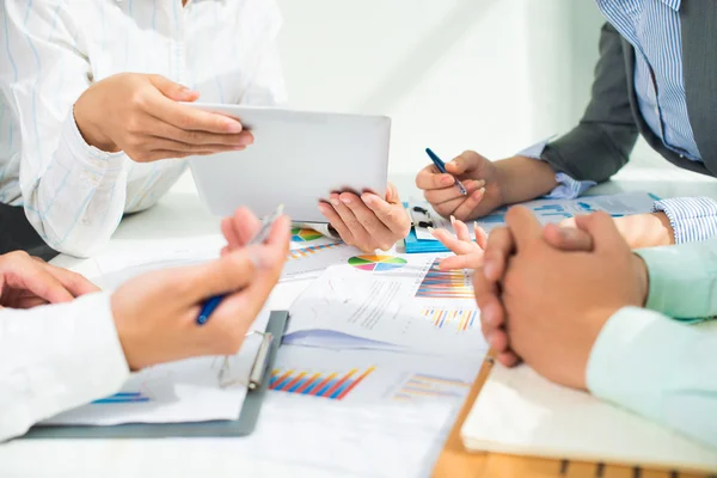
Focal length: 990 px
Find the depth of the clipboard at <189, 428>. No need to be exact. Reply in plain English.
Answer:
The camera sees the clipboard at <189, 428> at a depth of 36 inches.
